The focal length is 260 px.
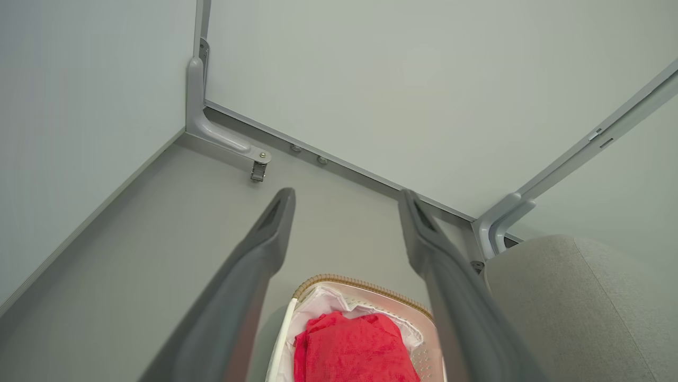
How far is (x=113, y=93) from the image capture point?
13.38 inches

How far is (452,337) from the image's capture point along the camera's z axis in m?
0.063

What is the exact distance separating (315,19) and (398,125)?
0.317 m

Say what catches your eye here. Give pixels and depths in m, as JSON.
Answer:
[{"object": "clothing", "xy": [354, 350], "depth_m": 0.383}]

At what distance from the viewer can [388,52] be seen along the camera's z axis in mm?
569

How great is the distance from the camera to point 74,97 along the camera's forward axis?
0.928 feet

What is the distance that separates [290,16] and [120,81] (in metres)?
0.351

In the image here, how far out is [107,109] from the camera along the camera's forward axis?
1.124 feet

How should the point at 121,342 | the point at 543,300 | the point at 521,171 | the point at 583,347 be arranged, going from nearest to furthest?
the point at 121,342 → the point at 583,347 → the point at 543,300 → the point at 521,171

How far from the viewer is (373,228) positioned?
76.5 centimetres

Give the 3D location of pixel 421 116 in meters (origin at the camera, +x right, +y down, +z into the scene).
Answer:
(0.211, -0.168, 0.662)

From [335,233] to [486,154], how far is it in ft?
1.552

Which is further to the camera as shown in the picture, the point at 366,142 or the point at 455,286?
the point at 366,142

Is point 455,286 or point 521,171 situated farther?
point 521,171

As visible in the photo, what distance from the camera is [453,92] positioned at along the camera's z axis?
612mm

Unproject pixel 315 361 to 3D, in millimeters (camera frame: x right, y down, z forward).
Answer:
(-35, 267, 378)

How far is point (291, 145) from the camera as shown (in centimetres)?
84.6

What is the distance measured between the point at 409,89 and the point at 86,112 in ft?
1.944
